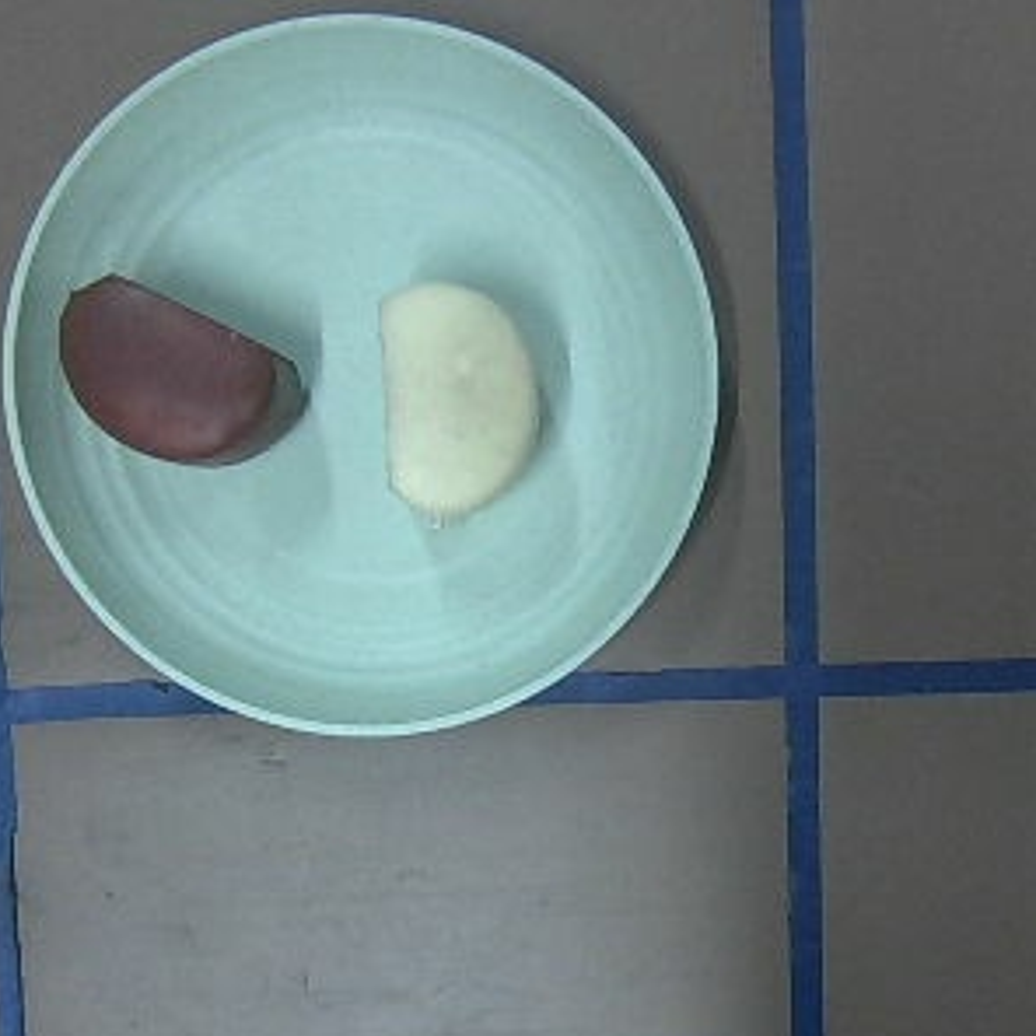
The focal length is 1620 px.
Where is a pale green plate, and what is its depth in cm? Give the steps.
Location: (306, 166)
Endpoints: (360, 15), (360, 733)
Size in pixels = 733 - 15 = 718 px
True size ~ 19.9 cm
Depth = focal length * true size / size in pixels = 1620 * 19.9 / 718 = 44.9 cm
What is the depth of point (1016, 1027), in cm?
49.5
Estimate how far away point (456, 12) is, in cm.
47.1
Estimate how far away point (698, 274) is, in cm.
45.1
